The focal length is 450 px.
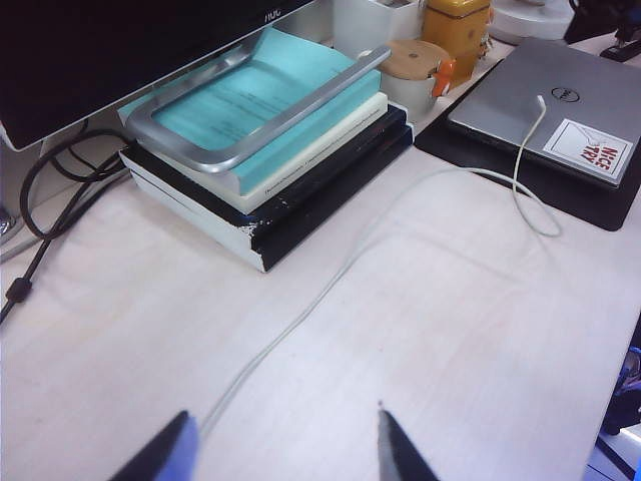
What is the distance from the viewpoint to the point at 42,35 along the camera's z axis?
28.9 cm

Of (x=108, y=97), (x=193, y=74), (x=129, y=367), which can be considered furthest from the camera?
(x=193, y=74)

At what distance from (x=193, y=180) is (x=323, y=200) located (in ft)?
0.46

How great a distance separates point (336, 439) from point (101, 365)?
213mm

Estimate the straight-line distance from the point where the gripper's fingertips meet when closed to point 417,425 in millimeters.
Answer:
305

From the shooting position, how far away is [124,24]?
0.33m

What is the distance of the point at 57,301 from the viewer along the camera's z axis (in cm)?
44.1

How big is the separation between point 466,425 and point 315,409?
0.12m

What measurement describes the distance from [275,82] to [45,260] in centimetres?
31.4

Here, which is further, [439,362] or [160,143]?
[160,143]

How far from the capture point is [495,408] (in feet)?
1.24

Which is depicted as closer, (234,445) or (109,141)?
(234,445)

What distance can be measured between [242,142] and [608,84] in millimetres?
579

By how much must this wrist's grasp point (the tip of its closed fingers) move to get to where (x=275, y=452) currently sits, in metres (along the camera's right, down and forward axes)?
(-0.032, 0.124, 0.257)

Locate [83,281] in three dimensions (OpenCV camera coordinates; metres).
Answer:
(-0.246, 0.039, 0.458)

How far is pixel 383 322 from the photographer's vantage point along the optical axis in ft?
1.42

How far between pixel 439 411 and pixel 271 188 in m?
0.26

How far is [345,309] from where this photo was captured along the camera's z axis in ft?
1.45

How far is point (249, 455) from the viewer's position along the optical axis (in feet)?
1.15

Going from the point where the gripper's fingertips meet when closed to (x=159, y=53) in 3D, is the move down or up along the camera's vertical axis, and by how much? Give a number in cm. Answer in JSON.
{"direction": "up", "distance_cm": 18.8}

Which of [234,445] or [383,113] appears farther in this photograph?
[383,113]

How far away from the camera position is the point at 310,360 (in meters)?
0.40

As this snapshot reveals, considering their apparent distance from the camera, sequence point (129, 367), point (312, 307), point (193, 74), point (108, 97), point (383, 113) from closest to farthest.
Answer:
1. point (108, 97)
2. point (129, 367)
3. point (312, 307)
4. point (193, 74)
5. point (383, 113)

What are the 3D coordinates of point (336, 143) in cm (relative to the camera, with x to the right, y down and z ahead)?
(0.8, -11.3, 52.4)

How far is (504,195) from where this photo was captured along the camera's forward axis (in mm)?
555

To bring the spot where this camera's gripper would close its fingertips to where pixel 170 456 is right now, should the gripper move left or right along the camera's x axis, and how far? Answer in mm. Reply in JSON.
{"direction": "left", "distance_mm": 19}

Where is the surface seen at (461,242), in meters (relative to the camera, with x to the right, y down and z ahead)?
(0.146, 0.000, 0.502)
